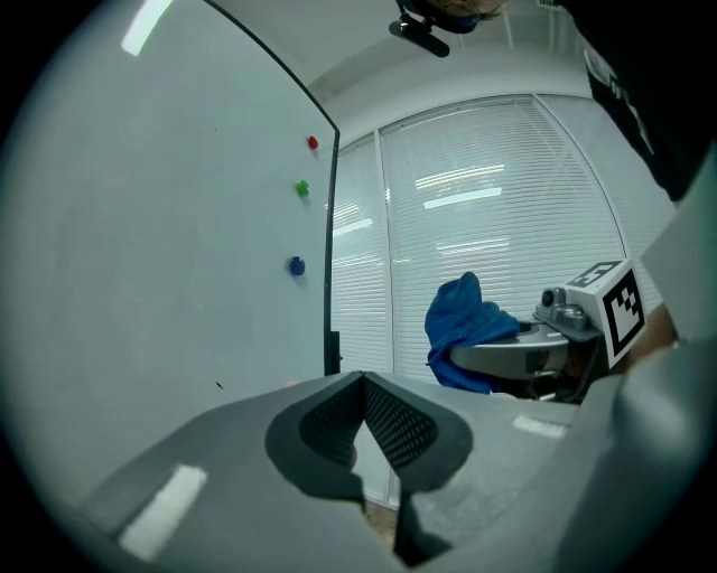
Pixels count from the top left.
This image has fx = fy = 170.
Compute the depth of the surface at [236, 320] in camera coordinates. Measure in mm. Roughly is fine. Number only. 162
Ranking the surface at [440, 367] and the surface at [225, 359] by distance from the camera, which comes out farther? surface at [225, 359]
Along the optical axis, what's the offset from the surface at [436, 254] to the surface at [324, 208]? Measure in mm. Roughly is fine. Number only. -353
